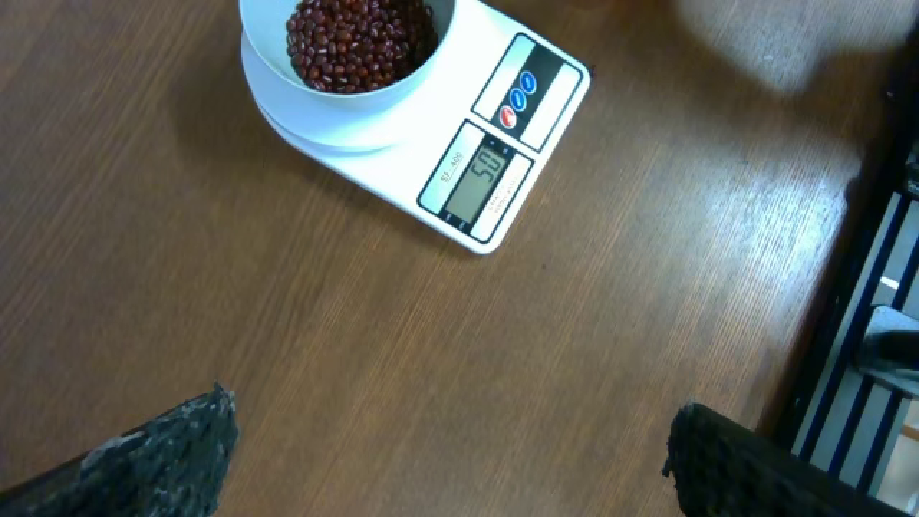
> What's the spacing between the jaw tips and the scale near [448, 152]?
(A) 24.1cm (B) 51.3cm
A
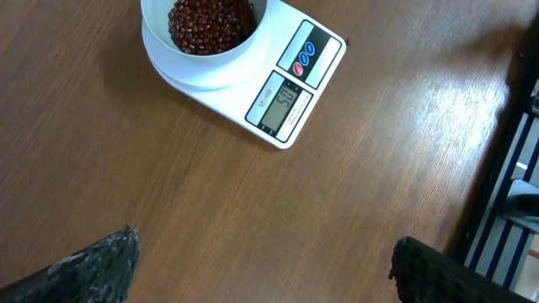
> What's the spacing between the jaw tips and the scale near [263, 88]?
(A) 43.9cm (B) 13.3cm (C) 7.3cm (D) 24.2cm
D
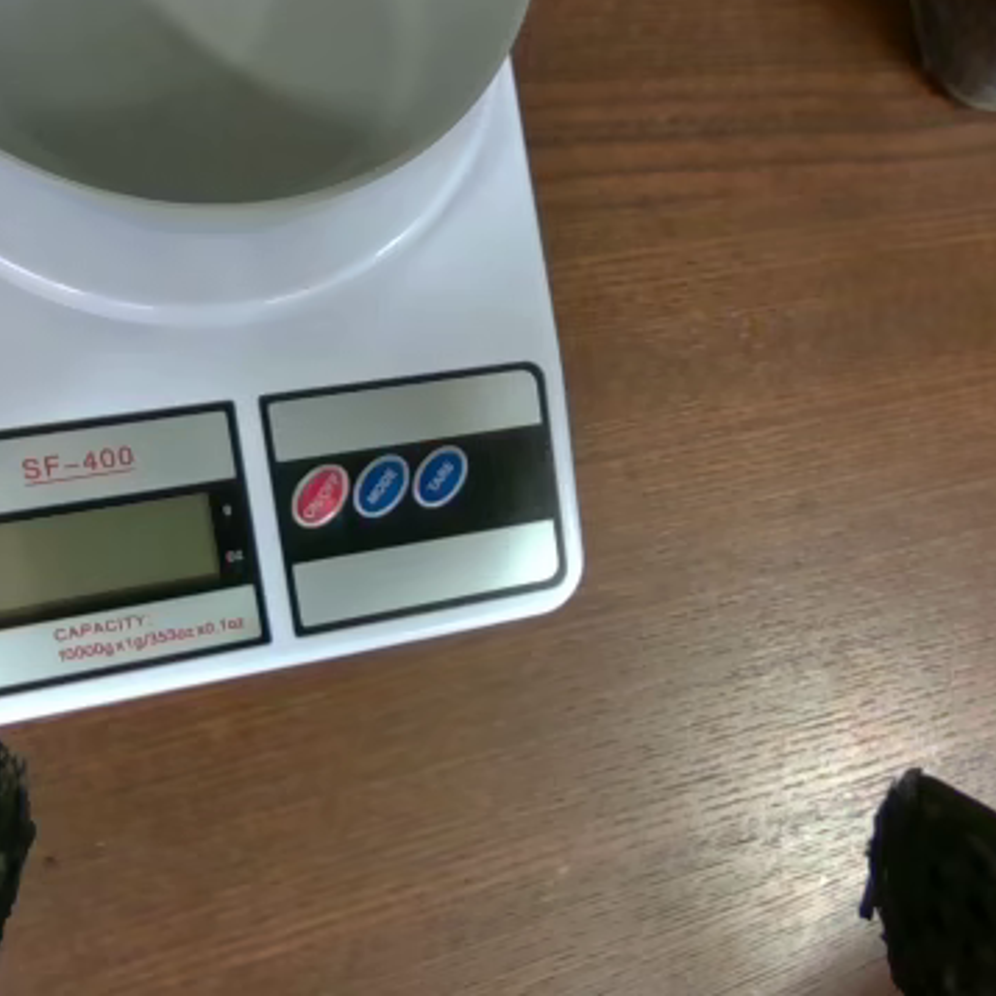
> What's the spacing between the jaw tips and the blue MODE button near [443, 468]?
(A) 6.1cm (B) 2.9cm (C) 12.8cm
C
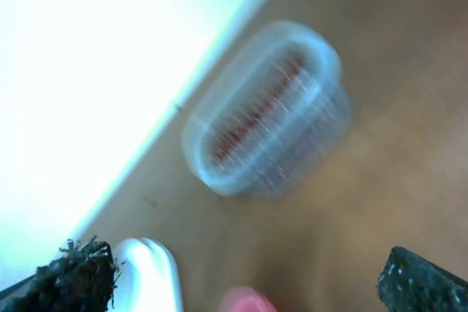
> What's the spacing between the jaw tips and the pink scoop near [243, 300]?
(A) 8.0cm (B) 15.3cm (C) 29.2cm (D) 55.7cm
B
